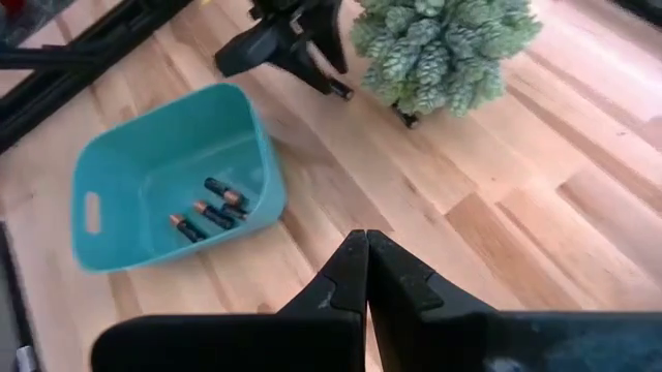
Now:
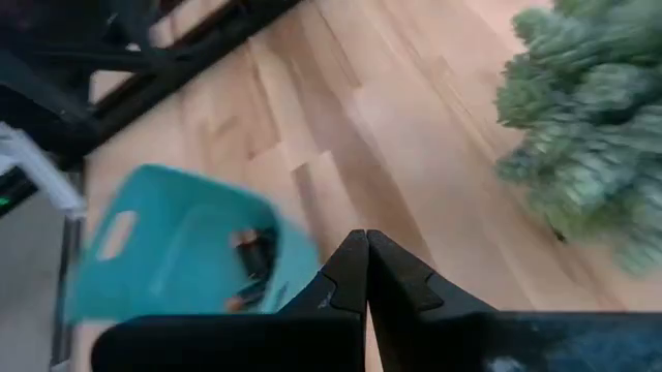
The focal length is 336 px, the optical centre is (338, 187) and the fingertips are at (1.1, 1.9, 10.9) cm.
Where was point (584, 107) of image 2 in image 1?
[390, 31]
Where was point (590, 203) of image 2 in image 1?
[398, 74]
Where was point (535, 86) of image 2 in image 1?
[368, 26]
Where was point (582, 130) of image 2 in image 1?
[391, 43]
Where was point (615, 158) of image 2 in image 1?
[407, 51]
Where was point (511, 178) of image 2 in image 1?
[368, 84]
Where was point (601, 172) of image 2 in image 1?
[400, 58]
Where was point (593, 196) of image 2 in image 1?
[399, 71]
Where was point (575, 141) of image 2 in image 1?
[388, 48]
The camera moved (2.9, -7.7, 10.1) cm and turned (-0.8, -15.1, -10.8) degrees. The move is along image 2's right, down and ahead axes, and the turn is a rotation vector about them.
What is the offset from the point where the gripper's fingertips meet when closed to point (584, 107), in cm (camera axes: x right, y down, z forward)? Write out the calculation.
Match in image 1: (390, 31)
Lens distortion: small
With the camera's turn undone = (390, 31) rotated by (0.8, 15.1, 10.8) degrees = (520, 33)
Disparity in y = 33 - 107 = -74 px
Pixels from centre = 33 - 187 = -154 px
Depth = (focal length × move down - pixels from centre × move ahead) / disparity = (336 × (-7.7) - (-154) × 10.1) / (-74) = (-2587.2 - (-1555.4)) / (-74) = -1031.8 / (-74) = 13.9 cm
Right of the camera = (x - centre x) × depth / focal length = (584 - 338) × 13.9 / 336 = 10.2 cm
Down from the camera = (y - centre y) × depth / focal length = (107 - 187) × 13.9 / 336 = -3.3 cm
From the fingertips = (right, down, depth) - fingertips = (10.2, -3.3, 13.9) - (1.1, 1.9, 10.9) = (9.1, -5.2, 3.0) cm
If I closed now, would that point be between the fingertips? no
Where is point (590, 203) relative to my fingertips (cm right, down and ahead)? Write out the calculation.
Match in image 1: (398, 74)
Lens distortion: small
With the camera's turn undone = (398, 74) rotated by (0.8, 15.1, 10.8) degrees = (520, 81)
Disparity in y = 81 - 203 = -122 px
Pixels from centre = 81 - 187 = -106 px
Depth = (focal length × move down - pixels from centre × move ahead) / disparity = (336 × (-7.7) - (-106) × 10.1) / (-122) = (-2587.2 - (-1070.6)) / (-122) = -1516.6 / (-122) = 12.4 cm
Right of the camera = (x - centre x) × depth / focal length = (590 - 338) × 12.4 / 336 = 9.3 cm
Down from the camera = (y - centre y) × depth / focal length = (203 - 187) × 12.4 / 336 = 0.6 cm
From the fingertips = (right, down, depth) - fingertips = (9.3, 0.6, 12.4) - (1.1, 1.9, 10.9) = (8.2, -1.3, 1.5) cm
If I closed now, would that point be between the fingertips? no
